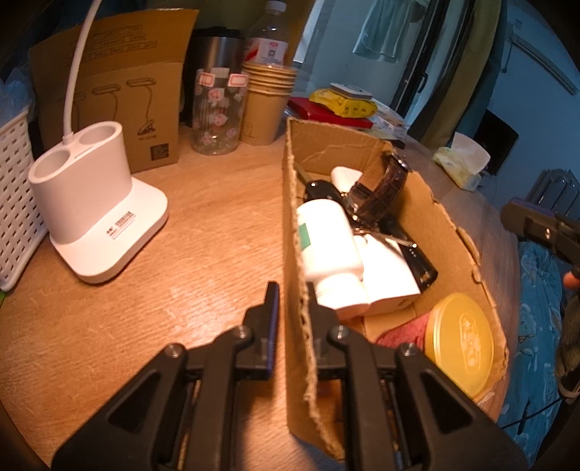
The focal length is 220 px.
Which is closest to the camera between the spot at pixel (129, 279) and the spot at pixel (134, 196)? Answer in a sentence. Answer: The spot at pixel (129, 279) and the spot at pixel (134, 196) differ in depth, and the closer of them is the spot at pixel (129, 279).
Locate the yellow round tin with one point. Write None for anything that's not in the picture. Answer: (460, 344)
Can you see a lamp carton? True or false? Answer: true
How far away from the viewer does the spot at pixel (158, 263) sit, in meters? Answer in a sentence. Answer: The distance from the camera to the spot at pixel (158, 263) is 0.141 m.
